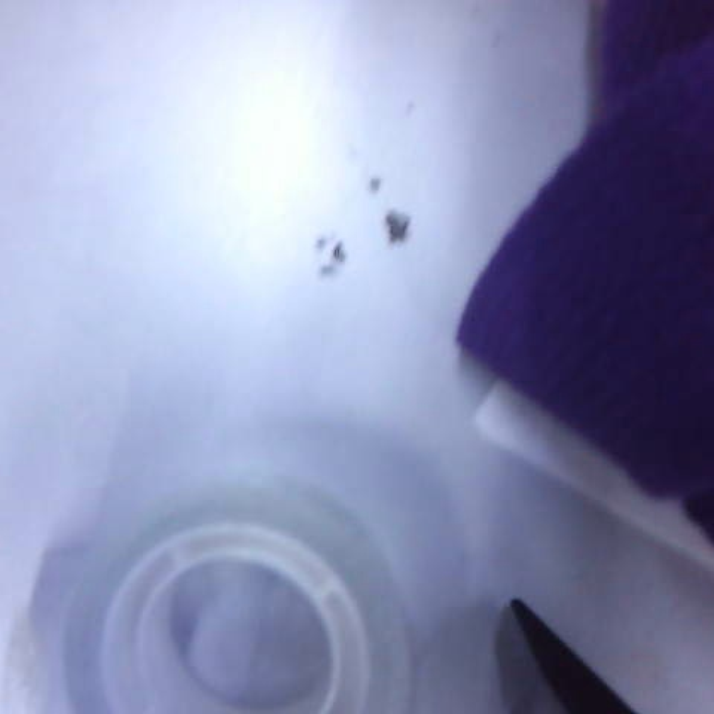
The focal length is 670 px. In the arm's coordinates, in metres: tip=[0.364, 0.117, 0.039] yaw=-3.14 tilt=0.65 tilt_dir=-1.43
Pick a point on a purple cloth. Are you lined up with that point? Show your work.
Purple cloth: at (622, 304)
Going straight down, the gripper lands at: (258, 595)
Offset right in the image ≈ 0.042 m
Offset up in the image ≈ 0.040 m
Image right, in the arm's axes = (cos(yaw), sin(yaw)) = (cos(-3.14), sin(-3.14)) = (-1.000, -0.002)
Image up, in the arm's axes = (-sin(yaw), cos(yaw)) = (0.002, -1.000)
Move = offset right × image right + offset up × image up = 0.042 × (-1.000, -0.002) + 0.040 × (0.002, -1.000) = (-0.042, -0.040) m
Target = tip + move = (0.364, 0.117) + (-0.042, -0.040) = (0.322, 0.077) m
Distance to move = √((-0.042)² + (-0.040)²) = 0.058 m
Lined up (within 0.02 m)? 0.058 ≥ 0.02, so no
